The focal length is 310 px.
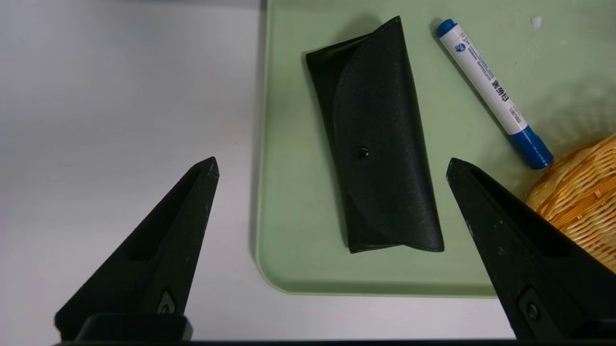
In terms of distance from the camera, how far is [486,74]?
0.242m

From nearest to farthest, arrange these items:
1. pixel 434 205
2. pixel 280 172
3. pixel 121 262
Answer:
pixel 121 262, pixel 434 205, pixel 280 172

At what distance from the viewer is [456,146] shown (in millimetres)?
261

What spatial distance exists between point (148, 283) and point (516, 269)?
8.9cm

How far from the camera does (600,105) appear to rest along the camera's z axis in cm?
26.6

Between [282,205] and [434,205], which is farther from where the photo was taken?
[282,205]

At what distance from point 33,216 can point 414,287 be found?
0.317 m

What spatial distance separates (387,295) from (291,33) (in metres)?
0.230

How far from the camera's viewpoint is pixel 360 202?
23.0 cm

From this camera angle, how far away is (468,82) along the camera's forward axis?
25.7cm

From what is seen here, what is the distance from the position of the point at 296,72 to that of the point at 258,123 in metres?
0.050

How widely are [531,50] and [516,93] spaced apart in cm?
3.8

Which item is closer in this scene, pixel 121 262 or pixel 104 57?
pixel 121 262

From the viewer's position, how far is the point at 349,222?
0.246 meters

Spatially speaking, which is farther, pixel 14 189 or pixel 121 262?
pixel 14 189

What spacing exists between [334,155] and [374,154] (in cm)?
4.0

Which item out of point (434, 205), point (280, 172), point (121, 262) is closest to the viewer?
point (121, 262)

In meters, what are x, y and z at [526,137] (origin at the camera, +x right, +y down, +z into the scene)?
(0.178, -0.031, 0.249)

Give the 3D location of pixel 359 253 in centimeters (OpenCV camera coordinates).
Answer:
(4.4, 6.7, 26.4)

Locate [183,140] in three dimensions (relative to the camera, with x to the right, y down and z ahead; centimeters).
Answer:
(-9.9, -2.8, 24.6)

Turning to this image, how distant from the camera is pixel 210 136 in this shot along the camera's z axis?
0.248m

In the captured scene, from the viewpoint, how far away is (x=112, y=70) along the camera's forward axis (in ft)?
0.781

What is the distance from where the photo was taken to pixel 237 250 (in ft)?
0.843
